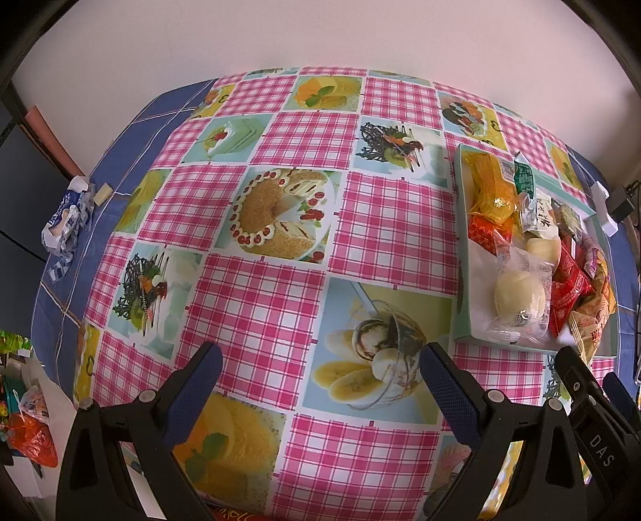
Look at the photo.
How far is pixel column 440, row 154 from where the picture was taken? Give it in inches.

Depth: 10.1 in.

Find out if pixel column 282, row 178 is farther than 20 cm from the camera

Yes

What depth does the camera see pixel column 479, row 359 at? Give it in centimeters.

Roughly 17.4 cm.

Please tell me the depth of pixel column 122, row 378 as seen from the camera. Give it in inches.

Approximately 7.3 in.

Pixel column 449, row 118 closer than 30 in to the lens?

Yes

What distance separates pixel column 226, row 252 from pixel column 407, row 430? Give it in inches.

~9.0 in

